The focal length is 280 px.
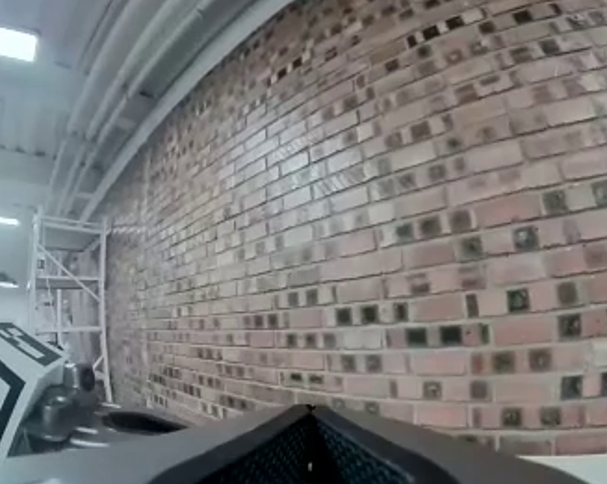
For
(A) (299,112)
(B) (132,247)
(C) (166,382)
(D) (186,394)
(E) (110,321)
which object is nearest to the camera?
(A) (299,112)

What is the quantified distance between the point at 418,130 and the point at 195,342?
1149 millimetres

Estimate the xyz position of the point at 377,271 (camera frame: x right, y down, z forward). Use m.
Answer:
(0.180, 0.070, 0.660)

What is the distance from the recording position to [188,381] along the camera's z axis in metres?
1.156

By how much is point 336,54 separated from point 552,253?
85.0 centimetres

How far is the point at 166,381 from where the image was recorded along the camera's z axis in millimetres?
1304

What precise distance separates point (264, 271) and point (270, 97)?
0.669 meters

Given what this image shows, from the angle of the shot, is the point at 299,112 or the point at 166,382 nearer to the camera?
the point at 299,112

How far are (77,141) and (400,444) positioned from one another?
3.063 metres

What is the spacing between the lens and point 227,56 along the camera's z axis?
134.4 cm

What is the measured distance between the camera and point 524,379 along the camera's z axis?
416 mm

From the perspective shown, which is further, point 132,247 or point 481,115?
point 132,247

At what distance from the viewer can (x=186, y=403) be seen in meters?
1.155

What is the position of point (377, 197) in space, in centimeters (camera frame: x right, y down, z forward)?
(18.5, -11.4, 68.9)

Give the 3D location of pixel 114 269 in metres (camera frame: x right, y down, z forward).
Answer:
(-1.579, 0.200, 2.086)

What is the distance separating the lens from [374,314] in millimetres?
648

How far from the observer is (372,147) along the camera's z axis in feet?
2.365

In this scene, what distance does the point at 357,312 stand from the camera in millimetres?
678

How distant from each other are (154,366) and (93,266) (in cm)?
164.7

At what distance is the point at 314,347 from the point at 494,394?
46.6 cm

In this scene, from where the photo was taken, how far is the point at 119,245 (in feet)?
6.681

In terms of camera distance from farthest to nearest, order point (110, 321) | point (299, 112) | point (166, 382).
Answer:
point (110, 321), point (166, 382), point (299, 112)

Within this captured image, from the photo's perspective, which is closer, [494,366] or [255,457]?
[255,457]
